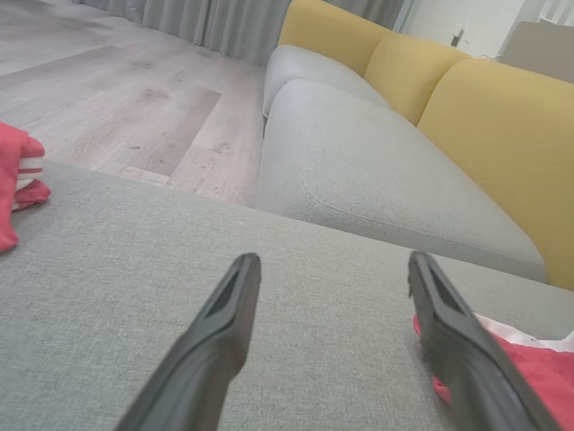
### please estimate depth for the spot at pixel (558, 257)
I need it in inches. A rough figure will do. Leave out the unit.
29

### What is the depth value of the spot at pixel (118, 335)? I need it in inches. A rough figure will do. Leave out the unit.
9

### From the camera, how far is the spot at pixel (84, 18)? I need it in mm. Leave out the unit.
2890

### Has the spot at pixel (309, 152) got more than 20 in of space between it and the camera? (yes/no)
yes

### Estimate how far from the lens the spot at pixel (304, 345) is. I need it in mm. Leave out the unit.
268

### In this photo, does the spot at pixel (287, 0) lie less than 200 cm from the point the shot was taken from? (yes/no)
no

